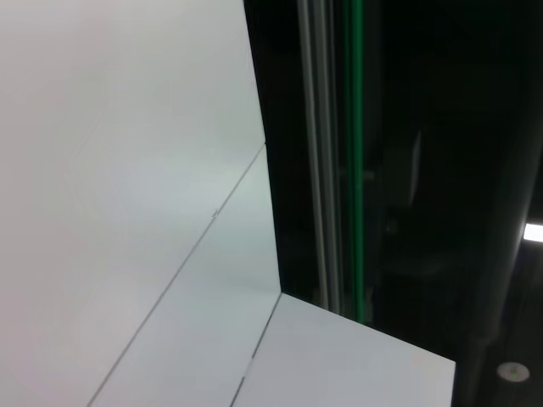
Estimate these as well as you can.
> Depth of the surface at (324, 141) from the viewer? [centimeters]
Close to 244 cm.
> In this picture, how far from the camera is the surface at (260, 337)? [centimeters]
Somewhere near 104 cm.
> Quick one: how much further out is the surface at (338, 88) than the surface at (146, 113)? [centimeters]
The surface at (338, 88) is farther by 175 cm.
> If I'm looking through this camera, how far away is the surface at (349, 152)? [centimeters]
251 cm or so.
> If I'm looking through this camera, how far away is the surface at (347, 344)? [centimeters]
Around 108 cm.
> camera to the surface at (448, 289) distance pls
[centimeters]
About 305 cm from the camera.
